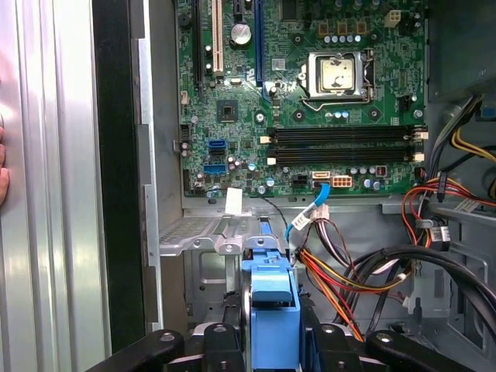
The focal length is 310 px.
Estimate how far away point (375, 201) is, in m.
0.32
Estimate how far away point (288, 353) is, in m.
0.12
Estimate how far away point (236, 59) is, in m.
0.30
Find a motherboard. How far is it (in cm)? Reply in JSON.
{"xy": [302, 91], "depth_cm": 30.6}
